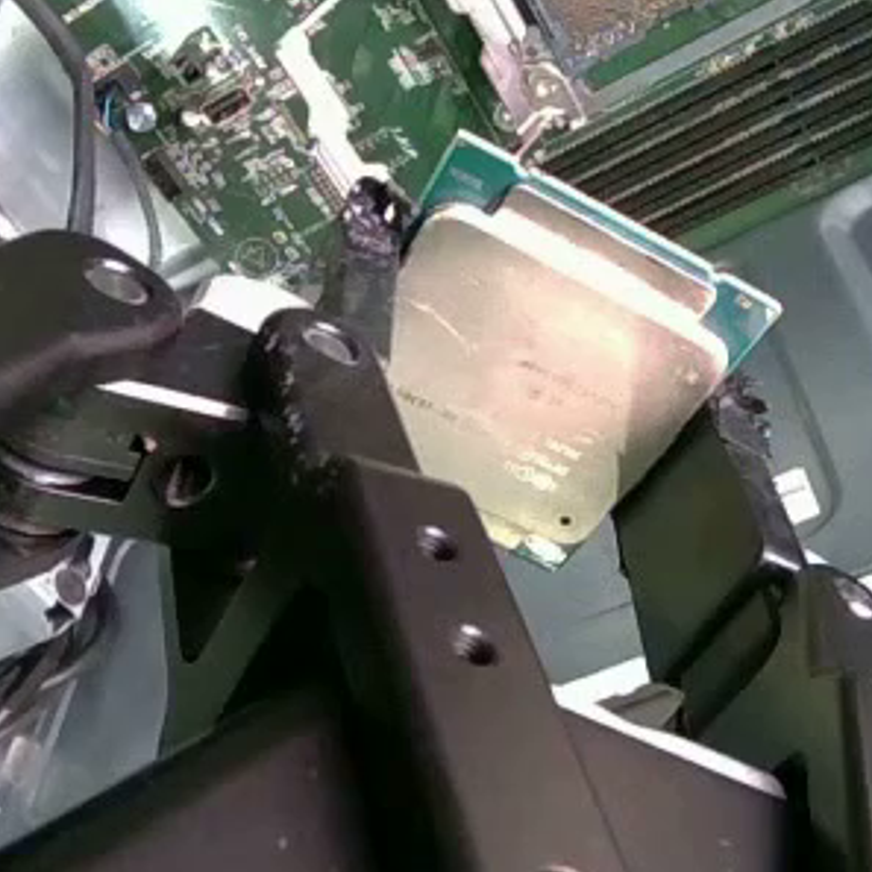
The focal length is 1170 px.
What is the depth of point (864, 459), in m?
0.245
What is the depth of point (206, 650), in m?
0.108
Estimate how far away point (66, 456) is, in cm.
10.7
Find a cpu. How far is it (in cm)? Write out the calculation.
Pixel: (547, 389)
Edge pixels: (398, 288), (670, 440)
Size in the image = √((670 − 398)² + (440 − 288)²) = 312 px
Real size ≈ 4.0 cm
Depth = focal length × real size / size in the image = 1170 × 4.0 / 312 = 15.0 cm
